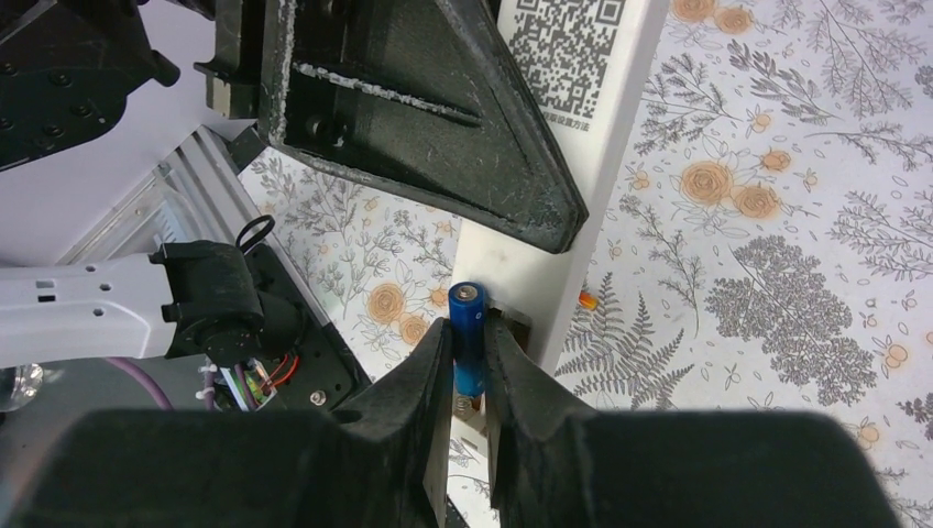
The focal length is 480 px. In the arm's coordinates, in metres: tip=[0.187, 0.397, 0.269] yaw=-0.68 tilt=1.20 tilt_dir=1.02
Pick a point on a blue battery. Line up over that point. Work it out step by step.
Blue battery: at (465, 306)
Going straight down, the gripper lands at: (570, 383)
Error right in the picture ≈ 0.006 m (measured in the arm's xy plane; from this camera angle, the point appears left of the landing spot)
Error up in the picture ≈ 0.002 m
Picture right, in the arm's axes = (cos(yaw), sin(yaw)) = (cos(-0.68), sin(-0.68)) = (0.778, -0.629)
Picture up, in the arm's axes = (-sin(yaw), cos(yaw)) = (0.629, 0.778)
Move = error right × picture right + error up × picture up = 0.006 × (0.778, -0.629) + 0.002 × (0.629, 0.778) = (0.006, -0.002) m
Target = tip + move = (0.187, 0.397) + (0.006, -0.002) = (0.193, 0.395) m
Length of the move = √(0.006² + (-0.002)²) = 0.006 m
Lined up before moving (within 0.02 m)? 0.006 < 0.02, so yes
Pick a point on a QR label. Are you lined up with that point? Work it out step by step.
QR label: at (572, 44)
Going straight down, the gripper lands at: (570, 383)
Error right in the picture ≈ 0.042 m
Error up in the picture ≈ 0.052 m
Picture right, in the arm's axes = (cos(yaw), sin(yaw)) = (cos(-0.68), sin(-0.68)) = (0.778, -0.629)
Picture up, in the arm's axes = (-sin(yaw), cos(yaw)) = (0.629, 0.778)
Move = error right × picture right + error up × picture up = 0.042 × (0.778, -0.629) + 0.052 × (0.629, 0.778) = (0.065, 0.014) m
Target = tip + move = (0.187, 0.397) + (0.065, 0.014) = (0.252, 0.411) m
Length of the move = √(0.065² + 0.014²) = 0.066 m
Lined up (within 0.02 m)? 0.066 ≥ 0.02, so no
